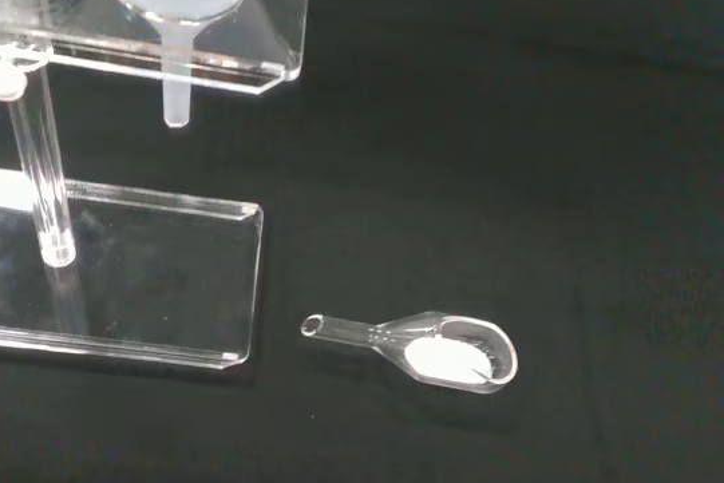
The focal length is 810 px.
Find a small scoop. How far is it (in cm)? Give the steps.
Location: (448, 351)
Edges: (303, 324), (516, 363)
Apparent size = √((516 - 303)² + (363 - 324)²) = 217 px
Actual size ≈ 10.7 cm
Distance = focal length · actual size / apparent size = 810 · 10.7 / 217 = 39.9 cm
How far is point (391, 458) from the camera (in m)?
0.382
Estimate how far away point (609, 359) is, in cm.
42.9
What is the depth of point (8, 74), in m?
0.275
